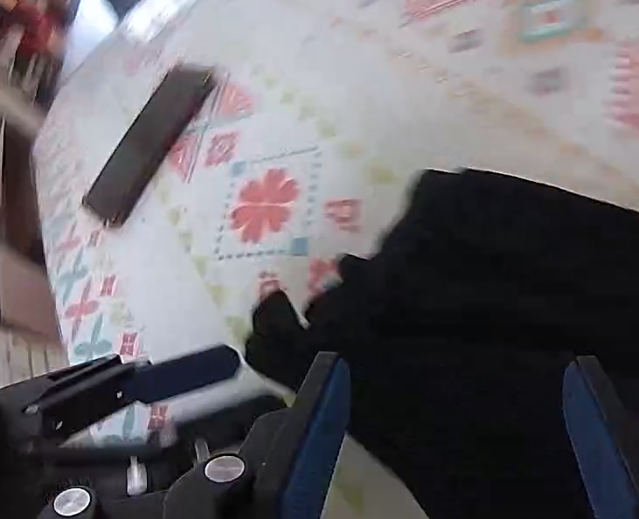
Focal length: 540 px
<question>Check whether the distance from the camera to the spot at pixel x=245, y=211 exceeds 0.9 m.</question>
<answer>Nope</answer>
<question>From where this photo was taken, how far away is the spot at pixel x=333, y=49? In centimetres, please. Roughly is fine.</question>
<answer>44</answer>
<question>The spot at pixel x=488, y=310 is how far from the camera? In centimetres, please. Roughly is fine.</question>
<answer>26</answer>
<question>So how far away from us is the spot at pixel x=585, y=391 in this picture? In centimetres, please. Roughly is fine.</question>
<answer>10</answer>
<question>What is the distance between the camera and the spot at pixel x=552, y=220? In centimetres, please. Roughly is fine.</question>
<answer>26</answer>
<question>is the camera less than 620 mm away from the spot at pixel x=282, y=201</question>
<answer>Yep</answer>
